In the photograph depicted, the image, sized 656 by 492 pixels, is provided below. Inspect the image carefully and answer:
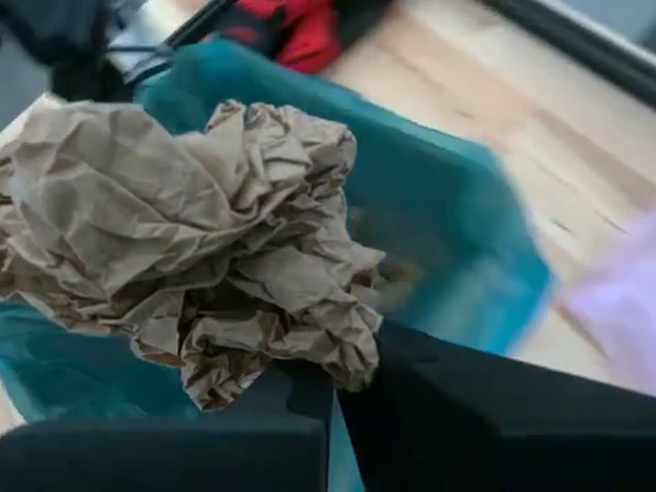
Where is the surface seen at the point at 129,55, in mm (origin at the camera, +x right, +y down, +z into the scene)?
(-257, -247, 549)

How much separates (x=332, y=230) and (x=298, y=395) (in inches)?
1.45

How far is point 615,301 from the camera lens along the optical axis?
0.343m

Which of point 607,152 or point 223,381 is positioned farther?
point 607,152

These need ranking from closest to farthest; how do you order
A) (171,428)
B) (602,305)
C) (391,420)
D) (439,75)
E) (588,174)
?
1. (171,428)
2. (391,420)
3. (602,305)
4. (588,174)
5. (439,75)

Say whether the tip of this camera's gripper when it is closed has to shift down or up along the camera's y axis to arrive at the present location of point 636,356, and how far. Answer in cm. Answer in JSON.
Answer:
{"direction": "down", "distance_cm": 6.0}

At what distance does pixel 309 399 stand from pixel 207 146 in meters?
0.049

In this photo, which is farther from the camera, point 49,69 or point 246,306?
point 49,69

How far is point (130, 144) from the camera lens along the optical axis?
0.248 ft

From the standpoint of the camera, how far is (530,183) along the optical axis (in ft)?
1.351

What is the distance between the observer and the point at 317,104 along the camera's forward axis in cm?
20.8

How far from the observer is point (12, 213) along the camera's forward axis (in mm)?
84

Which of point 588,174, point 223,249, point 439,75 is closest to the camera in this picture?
point 223,249

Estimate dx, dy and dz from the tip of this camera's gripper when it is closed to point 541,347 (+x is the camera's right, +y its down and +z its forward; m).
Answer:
(0.170, 0.062, 0.259)

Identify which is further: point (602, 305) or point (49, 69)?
point (49, 69)

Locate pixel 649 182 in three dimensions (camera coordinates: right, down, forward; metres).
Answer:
(0.265, -0.053, 0.389)

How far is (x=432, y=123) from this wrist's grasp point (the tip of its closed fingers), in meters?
0.384

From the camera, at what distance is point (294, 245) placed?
0.087 m

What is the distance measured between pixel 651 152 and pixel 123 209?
0.450 meters

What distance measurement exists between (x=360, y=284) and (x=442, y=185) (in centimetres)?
11.7

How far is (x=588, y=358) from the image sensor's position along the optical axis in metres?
0.360

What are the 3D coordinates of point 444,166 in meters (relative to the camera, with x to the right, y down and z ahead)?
(0.049, -0.034, 0.192)

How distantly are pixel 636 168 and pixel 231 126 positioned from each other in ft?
1.365

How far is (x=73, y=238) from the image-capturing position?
0.075m

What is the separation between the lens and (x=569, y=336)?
36.7cm

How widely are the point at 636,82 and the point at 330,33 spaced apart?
287mm

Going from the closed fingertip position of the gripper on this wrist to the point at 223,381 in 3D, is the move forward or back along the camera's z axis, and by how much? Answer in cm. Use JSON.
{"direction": "back", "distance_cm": 2.3}
